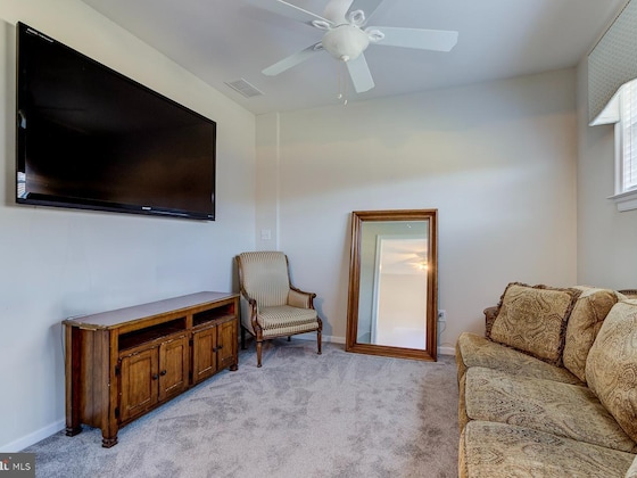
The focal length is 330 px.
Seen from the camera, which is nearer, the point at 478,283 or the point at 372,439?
the point at 372,439

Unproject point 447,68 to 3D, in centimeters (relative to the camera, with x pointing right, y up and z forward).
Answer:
(115, 152, 293)

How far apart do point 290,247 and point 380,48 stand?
88.3 inches

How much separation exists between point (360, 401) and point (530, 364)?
1121 mm

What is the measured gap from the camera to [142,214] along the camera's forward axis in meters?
2.47

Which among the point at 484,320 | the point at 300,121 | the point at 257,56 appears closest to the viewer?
the point at 257,56

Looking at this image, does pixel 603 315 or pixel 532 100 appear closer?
pixel 603 315

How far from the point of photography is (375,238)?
3558 millimetres

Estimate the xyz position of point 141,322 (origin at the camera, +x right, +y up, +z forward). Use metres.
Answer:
(-1.10, -0.52, 2.06)

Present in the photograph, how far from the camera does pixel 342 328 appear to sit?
370 centimetres

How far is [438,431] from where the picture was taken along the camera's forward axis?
1958 mm

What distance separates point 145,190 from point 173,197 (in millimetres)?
278

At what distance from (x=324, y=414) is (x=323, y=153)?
106 inches

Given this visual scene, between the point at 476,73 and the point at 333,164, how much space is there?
1.62 metres

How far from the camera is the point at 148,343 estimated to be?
2102 mm

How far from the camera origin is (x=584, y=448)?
3.74 feet

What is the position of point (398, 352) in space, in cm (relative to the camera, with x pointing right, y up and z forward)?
(79, -111, 324)

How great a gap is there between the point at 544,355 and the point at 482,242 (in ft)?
4.75

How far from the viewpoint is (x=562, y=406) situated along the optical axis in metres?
1.41

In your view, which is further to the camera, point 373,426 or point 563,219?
point 563,219

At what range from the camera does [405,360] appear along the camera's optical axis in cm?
314

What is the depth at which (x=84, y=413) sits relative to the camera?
195cm

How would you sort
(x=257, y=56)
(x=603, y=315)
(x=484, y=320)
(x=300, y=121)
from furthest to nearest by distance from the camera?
(x=300, y=121)
(x=484, y=320)
(x=257, y=56)
(x=603, y=315)
